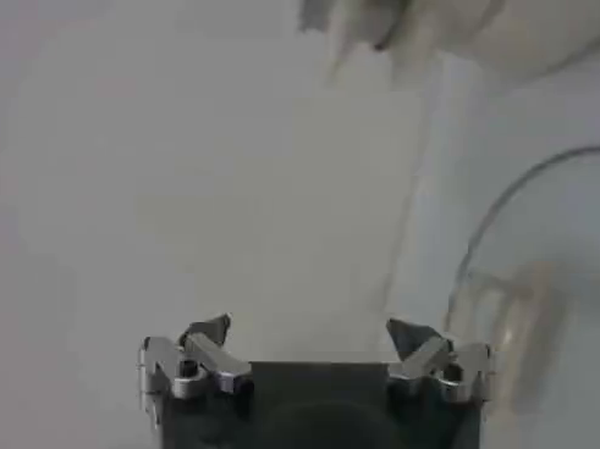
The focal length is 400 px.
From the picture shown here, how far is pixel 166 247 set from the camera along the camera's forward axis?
2.160 ft

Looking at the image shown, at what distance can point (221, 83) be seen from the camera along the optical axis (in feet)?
2.09

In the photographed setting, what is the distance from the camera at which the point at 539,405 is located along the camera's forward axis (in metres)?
0.28

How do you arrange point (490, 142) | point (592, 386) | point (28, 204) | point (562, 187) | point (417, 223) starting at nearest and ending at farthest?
1. point (592, 386)
2. point (562, 187)
3. point (490, 142)
4. point (417, 223)
5. point (28, 204)

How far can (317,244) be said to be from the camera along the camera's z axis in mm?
674

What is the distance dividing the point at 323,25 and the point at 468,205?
254mm

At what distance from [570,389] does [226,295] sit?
510 mm

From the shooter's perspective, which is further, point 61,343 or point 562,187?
point 61,343

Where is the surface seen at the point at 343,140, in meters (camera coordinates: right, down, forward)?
(0.071, -0.136, 0.661)

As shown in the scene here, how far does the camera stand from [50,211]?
640mm

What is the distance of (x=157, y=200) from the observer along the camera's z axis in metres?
0.65

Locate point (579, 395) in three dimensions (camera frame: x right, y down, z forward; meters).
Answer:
(0.174, 0.107, 0.250)

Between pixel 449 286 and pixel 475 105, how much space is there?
0.676 feet

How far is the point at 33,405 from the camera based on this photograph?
66.6 centimetres

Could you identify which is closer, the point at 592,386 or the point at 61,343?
the point at 592,386

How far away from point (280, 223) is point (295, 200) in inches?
1.78

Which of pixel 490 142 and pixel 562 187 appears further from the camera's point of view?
pixel 490 142

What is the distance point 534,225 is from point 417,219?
0.837 feet

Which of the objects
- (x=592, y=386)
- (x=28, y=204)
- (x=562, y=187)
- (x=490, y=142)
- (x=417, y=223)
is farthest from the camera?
(x=28, y=204)

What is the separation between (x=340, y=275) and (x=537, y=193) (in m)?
0.39

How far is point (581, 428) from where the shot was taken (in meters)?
0.24

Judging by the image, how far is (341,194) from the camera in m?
0.67

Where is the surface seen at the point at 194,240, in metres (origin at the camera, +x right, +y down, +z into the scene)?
(-0.173, 0.027, 0.660)
